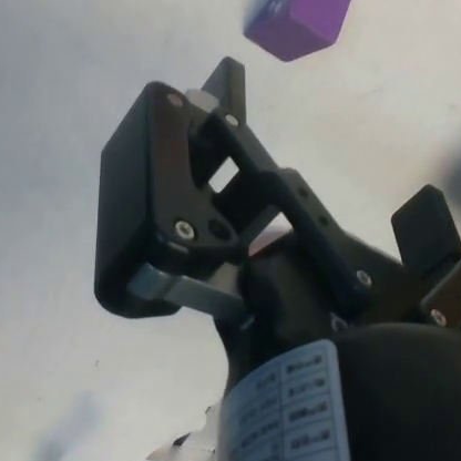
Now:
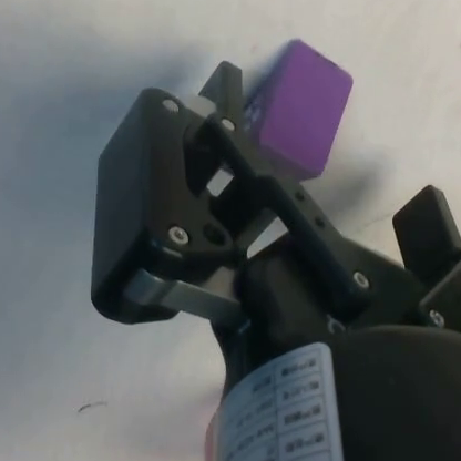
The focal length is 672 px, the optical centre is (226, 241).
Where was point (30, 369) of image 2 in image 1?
[96, 214]
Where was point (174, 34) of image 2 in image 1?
out of view
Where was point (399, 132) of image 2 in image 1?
[395, 16]
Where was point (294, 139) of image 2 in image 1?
[316, 14]
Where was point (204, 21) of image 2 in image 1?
out of view
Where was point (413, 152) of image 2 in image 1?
[406, 33]
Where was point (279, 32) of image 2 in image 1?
out of view
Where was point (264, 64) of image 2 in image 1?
out of view
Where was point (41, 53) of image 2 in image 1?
out of view
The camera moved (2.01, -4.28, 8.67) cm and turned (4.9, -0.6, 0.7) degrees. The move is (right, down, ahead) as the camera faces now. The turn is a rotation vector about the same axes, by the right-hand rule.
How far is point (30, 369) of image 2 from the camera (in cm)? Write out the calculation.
Same point in image 1: (96, 214)
Lens distortion: small
Without the rotation = (96, 214) rotated by (-4.9, 0.6, -0.7) degrees = (103, 273)
Shift in y = 273 - 369 = -96 px
Pixels from centre = 273 - 241 = 32 px
Depth = (focal length · move down - pixels from centre · move ahead) / shift = (672 · (-4.28) - 32 · 8.67) / (-96) = (-2876.16 - 277.44) / (-96) = -3153.6 / (-96) = 32.9 cm
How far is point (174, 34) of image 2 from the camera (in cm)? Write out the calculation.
Same point in image 1: out of view, so can't triangulate
Depth ≈ 24.0 cm
